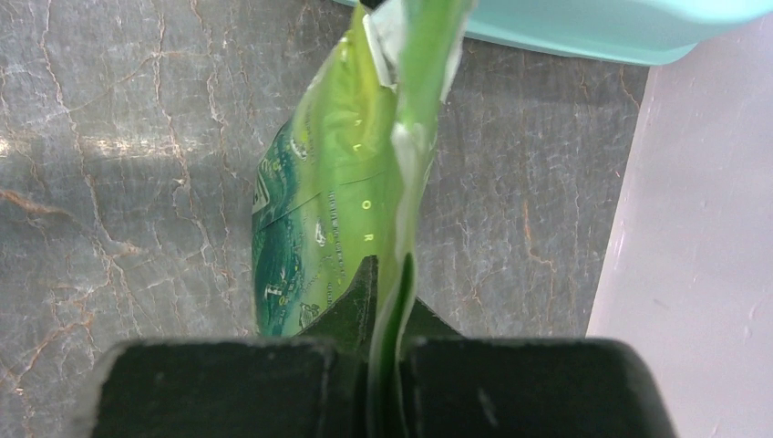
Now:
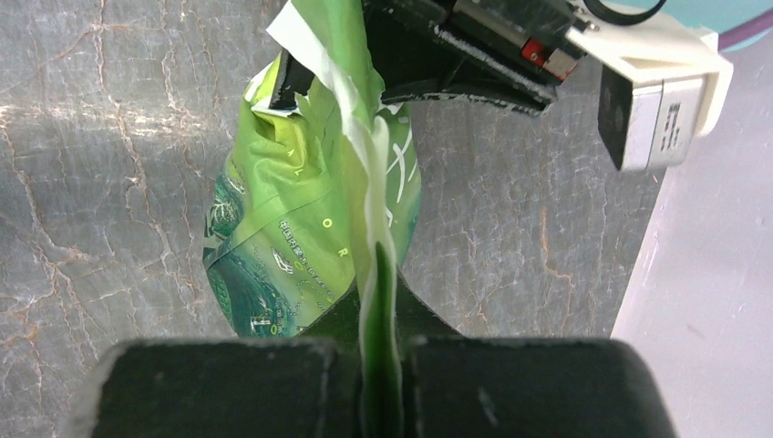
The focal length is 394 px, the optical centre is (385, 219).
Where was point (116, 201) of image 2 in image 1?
[164, 200]
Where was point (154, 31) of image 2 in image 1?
[201, 56]
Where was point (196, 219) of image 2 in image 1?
[231, 214]
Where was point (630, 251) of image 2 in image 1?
[601, 238]
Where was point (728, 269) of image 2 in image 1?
[683, 247]
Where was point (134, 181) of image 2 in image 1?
[180, 182]
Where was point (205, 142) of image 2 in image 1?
[240, 148]
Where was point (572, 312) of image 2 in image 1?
[555, 295]
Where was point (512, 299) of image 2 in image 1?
[503, 284]
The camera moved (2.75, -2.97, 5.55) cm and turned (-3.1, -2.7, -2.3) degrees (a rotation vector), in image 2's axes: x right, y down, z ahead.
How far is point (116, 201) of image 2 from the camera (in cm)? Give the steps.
Match in image 1: (164, 200)
Lens distortion: small
Without the rotation = (164, 200) rotated by (3.1, 2.7, 2.3) degrees = (188, 171)
Shift in x = 188 − 116 = 72 px
Pixels from centre = 188 − 385 = -197 px
Depth = (focal length × move right − pixels from centre × move ahead) / shift = (394 × 2.75 − (-197) × 5.55) / 72 = (1083.5 − (-1093.35)) / 72 = 2176.85 / 72 = 30.2 cm
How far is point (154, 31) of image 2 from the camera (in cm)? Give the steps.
Match in image 1: (201, 56)
Lens distortion: small
Without the rotation = (201, 56) rotated by (3.1, 2.7, 2.3) degrees = (226, 27)
Shift in x = 226 − 154 = 72 px
Pixels from centre = 226 − 385 = -159 px
Depth = (focal length × move right − pixels from centre × move ahead) / shift = (394 × 2.75 − (-159) × 5.55) / 72 = (1083.5 − (-882.45)) / 72 = 1965.95 / 72 = 27.3 cm
